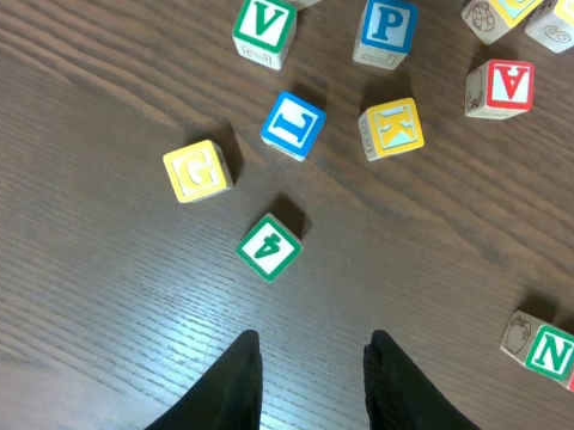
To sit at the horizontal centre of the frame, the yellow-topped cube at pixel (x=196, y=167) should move right.
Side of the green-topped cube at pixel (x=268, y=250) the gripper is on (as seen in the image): right
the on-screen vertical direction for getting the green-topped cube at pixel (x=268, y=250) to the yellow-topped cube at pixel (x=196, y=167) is up
